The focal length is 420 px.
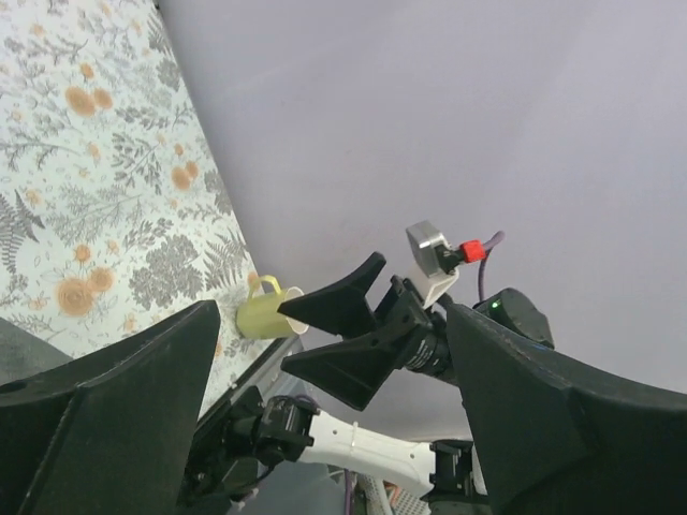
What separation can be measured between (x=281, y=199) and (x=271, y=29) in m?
0.300

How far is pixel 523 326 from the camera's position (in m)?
0.364

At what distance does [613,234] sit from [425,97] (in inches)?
14.45

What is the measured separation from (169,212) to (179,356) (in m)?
0.594

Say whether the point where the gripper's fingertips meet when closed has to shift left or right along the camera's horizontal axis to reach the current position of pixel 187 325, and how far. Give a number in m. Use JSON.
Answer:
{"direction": "left", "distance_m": 0.041}

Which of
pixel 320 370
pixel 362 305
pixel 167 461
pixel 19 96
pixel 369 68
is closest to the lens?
pixel 167 461

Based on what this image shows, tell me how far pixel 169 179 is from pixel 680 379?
0.894 meters

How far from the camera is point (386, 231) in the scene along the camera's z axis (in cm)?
77.7

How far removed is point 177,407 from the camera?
11.4 cm

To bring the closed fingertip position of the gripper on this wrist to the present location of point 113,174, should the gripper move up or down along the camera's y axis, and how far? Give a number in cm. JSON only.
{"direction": "up", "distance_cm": 13.8}

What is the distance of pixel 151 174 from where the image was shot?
0.642 meters

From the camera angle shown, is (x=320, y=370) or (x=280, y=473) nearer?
(x=320, y=370)

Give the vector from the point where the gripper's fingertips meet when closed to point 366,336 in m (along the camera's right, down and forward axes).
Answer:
(0.028, 0.045, 0.206)

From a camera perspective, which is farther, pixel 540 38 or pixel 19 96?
pixel 540 38

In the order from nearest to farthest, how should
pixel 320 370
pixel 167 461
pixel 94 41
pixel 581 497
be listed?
pixel 581 497
pixel 167 461
pixel 320 370
pixel 94 41

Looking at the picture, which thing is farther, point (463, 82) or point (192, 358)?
point (463, 82)

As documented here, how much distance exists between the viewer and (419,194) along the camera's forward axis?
73.6 centimetres

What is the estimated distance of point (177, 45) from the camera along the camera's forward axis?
0.794 meters

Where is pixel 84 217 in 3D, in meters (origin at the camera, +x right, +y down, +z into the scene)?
(-0.313, -0.055, 0.520)

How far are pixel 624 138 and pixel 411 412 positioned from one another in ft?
2.066

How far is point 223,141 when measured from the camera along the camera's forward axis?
0.824 metres

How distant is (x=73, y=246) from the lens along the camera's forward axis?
0.499m

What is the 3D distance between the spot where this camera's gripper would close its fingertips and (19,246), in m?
0.447

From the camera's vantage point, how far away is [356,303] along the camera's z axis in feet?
1.475

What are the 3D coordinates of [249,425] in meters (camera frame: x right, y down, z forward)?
(-0.127, 0.244, 0.625)

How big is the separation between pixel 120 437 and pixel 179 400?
0.103ft

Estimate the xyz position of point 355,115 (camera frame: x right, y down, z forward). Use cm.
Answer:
(3.6, -25.4, 73.1)
